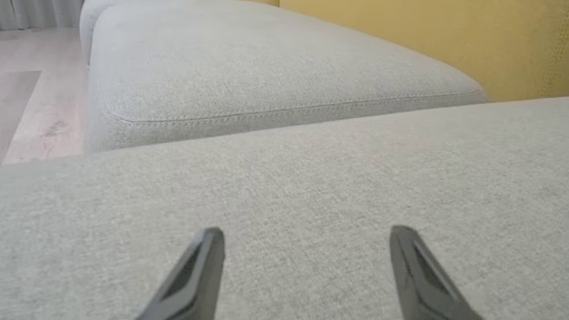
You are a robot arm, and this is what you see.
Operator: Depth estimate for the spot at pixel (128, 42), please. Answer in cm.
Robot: Approx. 73.6 centimetres.
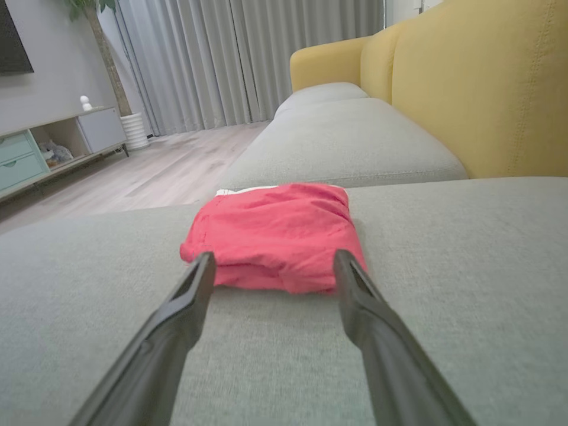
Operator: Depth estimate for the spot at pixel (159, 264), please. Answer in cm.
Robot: Approx. 31.0 centimetres.
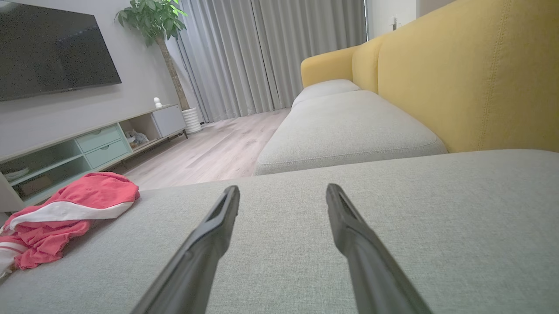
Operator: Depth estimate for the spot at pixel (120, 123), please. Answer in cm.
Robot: Approx. 242.2 centimetres.
